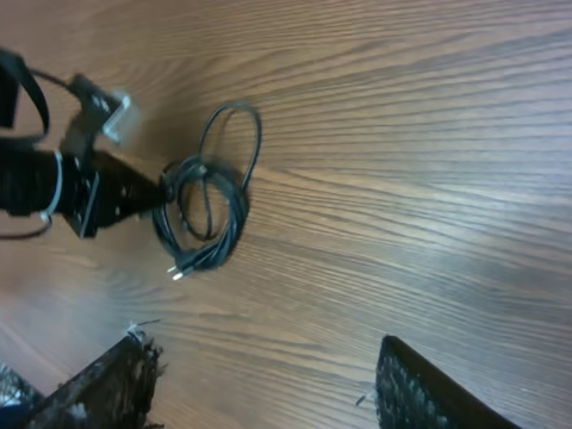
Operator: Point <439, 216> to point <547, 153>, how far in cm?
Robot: 8.5 cm
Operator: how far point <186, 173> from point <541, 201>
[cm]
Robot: 35.0 cm
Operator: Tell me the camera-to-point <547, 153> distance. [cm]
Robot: 27.7 cm
